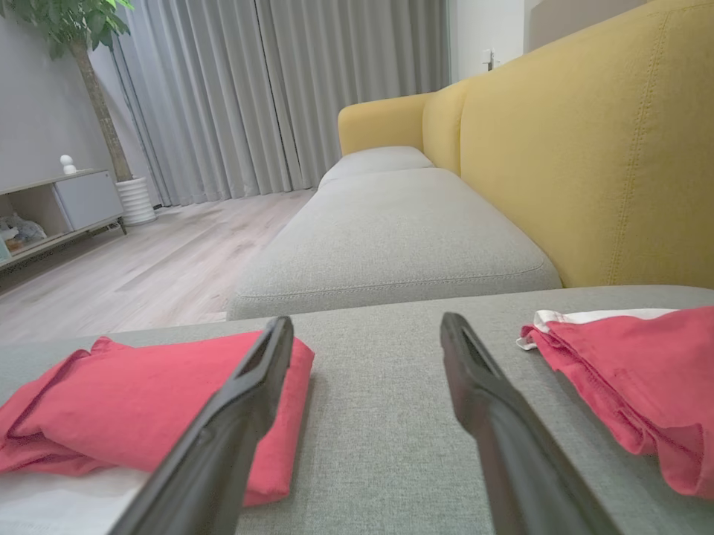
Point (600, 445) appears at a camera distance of 19.9 cm.
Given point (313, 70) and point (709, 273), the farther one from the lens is point (313, 70).
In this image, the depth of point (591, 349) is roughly 21.6 cm.
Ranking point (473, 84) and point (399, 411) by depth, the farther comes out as point (473, 84).
